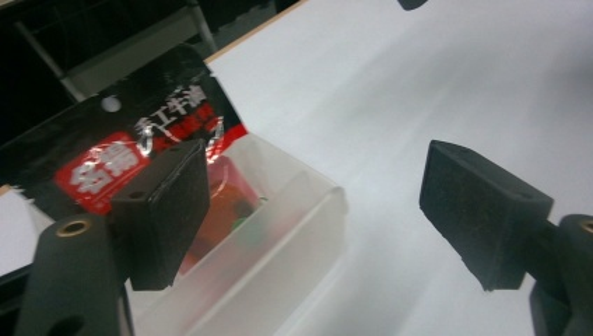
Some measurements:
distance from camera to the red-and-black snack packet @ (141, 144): 17.4 cm
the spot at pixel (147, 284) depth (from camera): 7.7 cm
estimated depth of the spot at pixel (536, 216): 6.9 cm
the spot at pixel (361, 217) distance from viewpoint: 23.7 cm
